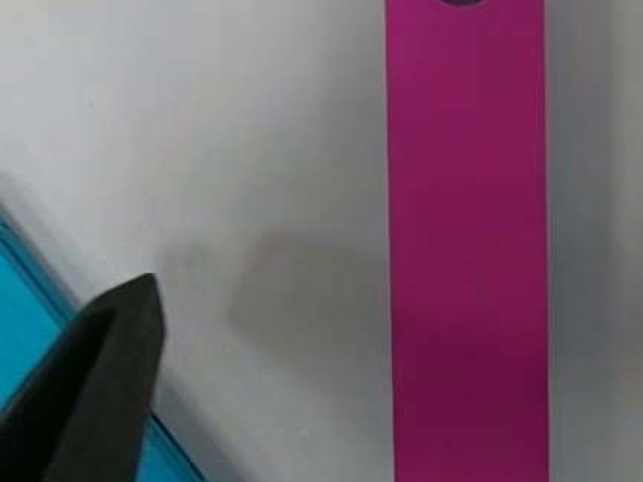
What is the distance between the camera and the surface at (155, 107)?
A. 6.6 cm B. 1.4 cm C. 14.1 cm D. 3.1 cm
C
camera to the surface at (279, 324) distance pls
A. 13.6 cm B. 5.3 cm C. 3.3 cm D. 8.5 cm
A
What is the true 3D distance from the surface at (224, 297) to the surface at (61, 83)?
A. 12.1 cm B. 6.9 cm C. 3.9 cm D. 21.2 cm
C
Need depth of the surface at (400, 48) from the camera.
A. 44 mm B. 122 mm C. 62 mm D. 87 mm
B
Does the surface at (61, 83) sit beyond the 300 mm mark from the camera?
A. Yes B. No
B
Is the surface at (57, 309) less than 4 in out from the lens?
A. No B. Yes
A
